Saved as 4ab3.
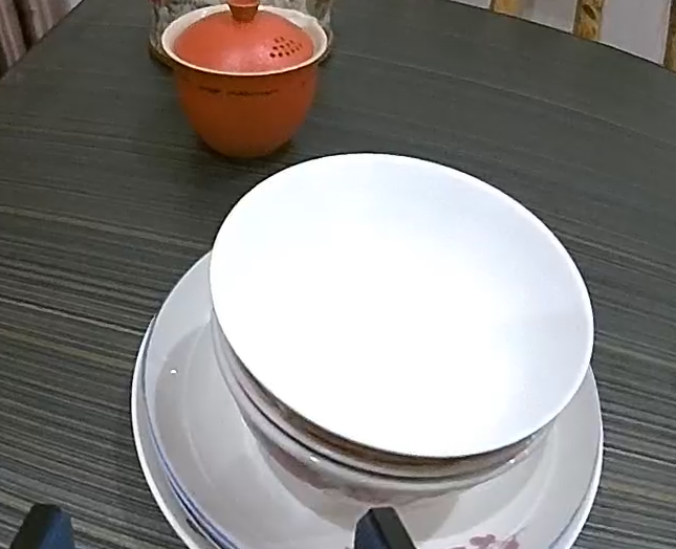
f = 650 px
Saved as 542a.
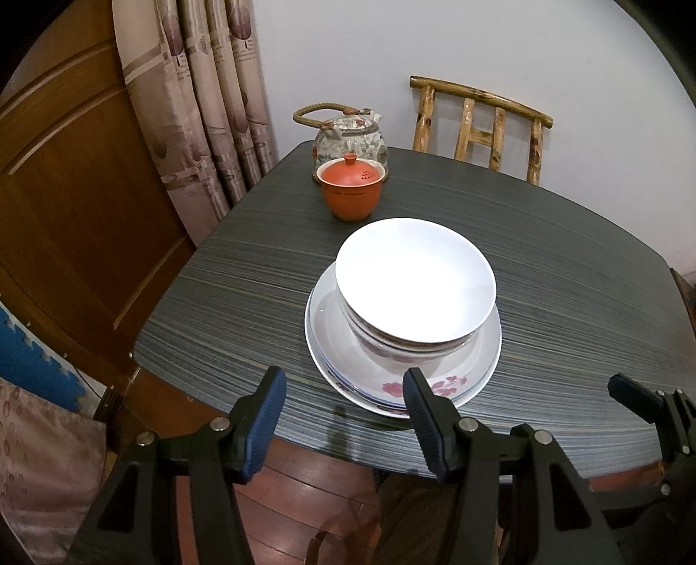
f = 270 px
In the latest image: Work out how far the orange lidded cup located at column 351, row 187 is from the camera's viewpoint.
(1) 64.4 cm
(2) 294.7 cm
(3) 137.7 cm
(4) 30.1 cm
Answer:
(4) 30.1 cm
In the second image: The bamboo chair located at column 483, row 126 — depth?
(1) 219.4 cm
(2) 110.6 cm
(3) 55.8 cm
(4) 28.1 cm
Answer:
(3) 55.8 cm
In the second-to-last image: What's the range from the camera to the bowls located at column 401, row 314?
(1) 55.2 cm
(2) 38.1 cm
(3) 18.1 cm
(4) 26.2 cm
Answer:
(3) 18.1 cm
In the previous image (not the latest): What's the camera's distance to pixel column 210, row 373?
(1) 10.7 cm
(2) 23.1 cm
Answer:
(2) 23.1 cm
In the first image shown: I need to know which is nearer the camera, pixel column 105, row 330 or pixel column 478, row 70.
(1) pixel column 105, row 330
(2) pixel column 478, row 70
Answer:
(1) pixel column 105, row 330
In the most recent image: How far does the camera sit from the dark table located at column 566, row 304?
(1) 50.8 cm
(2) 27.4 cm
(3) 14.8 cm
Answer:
(2) 27.4 cm
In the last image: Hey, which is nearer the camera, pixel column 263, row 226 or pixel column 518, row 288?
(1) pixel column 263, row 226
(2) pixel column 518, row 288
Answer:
(2) pixel column 518, row 288
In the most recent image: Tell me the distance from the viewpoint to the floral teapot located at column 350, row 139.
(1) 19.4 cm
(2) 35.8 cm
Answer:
(2) 35.8 cm
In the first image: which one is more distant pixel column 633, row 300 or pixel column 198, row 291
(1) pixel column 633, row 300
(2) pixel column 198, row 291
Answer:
(1) pixel column 633, row 300
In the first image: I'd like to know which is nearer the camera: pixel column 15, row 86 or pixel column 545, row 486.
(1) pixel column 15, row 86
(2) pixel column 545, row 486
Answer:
(2) pixel column 545, row 486
